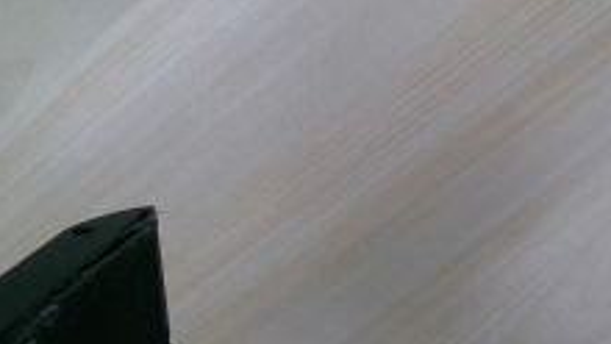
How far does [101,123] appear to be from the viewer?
0.204 meters

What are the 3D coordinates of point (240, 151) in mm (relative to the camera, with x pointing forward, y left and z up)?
(195, 19, 6)

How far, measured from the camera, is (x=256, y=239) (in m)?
0.193

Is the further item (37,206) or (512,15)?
(37,206)

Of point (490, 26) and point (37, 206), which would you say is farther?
point (37, 206)

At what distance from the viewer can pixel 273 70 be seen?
0.194 meters

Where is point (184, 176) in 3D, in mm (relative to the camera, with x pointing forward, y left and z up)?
(198, 37, -2)

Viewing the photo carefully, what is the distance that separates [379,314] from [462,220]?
0.039 metres

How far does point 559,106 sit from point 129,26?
13.7 cm

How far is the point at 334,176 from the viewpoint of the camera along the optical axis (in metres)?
0.189

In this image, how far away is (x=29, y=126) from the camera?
0.208 metres

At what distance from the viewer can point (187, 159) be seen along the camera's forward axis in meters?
0.198

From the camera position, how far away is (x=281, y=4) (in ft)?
0.636

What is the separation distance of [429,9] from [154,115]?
0.092 meters

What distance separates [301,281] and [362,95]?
61mm

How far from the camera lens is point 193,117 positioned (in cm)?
19.8

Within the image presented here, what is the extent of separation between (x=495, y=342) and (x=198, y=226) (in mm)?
100

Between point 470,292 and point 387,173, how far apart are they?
0.045 meters

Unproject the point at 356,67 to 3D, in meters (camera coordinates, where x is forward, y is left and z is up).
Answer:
(0.189, -0.017, 0.032)

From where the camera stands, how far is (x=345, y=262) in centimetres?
18.8

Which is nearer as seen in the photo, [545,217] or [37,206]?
[545,217]
